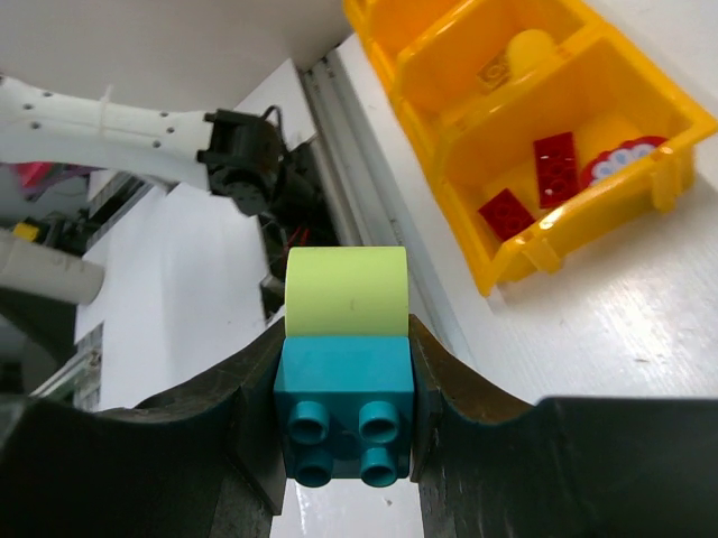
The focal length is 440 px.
- distance camera the small teal studded plastic brick at (343, 432)
[a] 9.9 centimetres
[b] 6.4 centimetres
- [a]
- Find the depth of the point at (144, 132).
[a] 40.6 centimetres
[b] 340.2 centimetres
[c] 167.4 centimetres
[d] 82.4 centimetres
- [a]
- Tell which is farther away: the point at (413, 55) or the point at (334, 139).
[a] the point at (334, 139)
[b] the point at (413, 55)
- [a]
- Depth reading at the point at (524, 311)?
[a] 35.6 centimetres
[b] 8.4 centimetres
[c] 17.3 centimetres
- [a]
- What is the distance between the camera and the point at (330, 474)?
[a] 10.1 centimetres
[b] 5.3 centimetres
- [a]
- Give the depth of the point at (152, 73) relative to the camera.
[a] 65.2 centimetres
[b] 46.1 centimetres
- [a]
- Less than 30 centimetres between the lens and the point at (220, 102)?
[a] No
[b] Yes
- [a]
